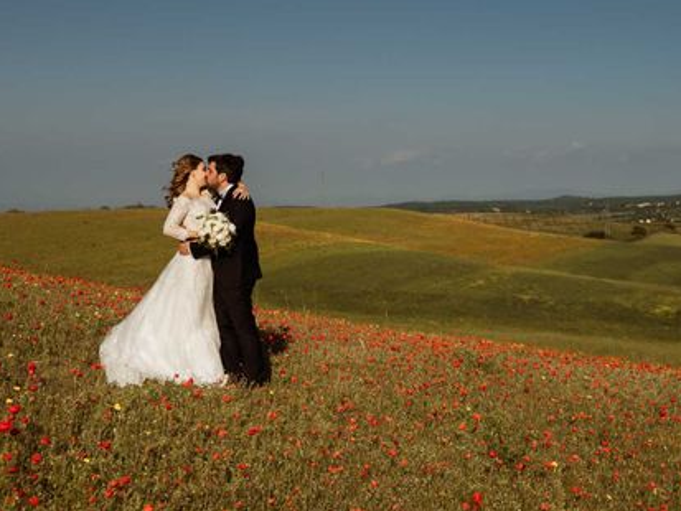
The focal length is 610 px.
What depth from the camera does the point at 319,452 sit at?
7.57 meters

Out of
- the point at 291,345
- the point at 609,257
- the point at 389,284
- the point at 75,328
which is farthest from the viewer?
the point at 609,257

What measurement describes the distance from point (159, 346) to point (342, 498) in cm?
415

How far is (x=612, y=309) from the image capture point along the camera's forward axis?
3593cm

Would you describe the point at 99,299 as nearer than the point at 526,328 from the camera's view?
Yes

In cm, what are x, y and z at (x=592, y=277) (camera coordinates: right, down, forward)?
(2028, 178, 4748)

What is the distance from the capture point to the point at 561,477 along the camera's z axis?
791 centimetres

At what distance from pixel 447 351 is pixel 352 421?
19.6 ft

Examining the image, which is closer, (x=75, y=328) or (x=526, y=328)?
(x=75, y=328)

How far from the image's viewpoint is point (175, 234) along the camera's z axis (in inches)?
391

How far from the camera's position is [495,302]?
36.8 metres

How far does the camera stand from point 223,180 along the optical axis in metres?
10.2

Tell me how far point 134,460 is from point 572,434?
6767 mm

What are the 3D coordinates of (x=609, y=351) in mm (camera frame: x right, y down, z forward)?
(11651, 4175, 25312)

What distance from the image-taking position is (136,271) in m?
44.1

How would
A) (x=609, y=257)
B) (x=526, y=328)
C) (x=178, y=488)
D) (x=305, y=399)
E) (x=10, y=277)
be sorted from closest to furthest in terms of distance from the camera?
(x=178, y=488)
(x=305, y=399)
(x=10, y=277)
(x=526, y=328)
(x=609, y=257)

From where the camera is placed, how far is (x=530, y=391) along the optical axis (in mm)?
11850

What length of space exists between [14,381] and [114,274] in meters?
36.9

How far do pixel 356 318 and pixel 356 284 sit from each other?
8.81 metres

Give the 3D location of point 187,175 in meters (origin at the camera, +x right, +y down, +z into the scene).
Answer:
(-2.46, -1.27, 10.47)

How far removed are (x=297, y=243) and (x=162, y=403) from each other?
4844 centimetres

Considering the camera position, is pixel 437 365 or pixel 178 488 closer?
pixel 178 488

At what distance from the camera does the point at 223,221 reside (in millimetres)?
9461
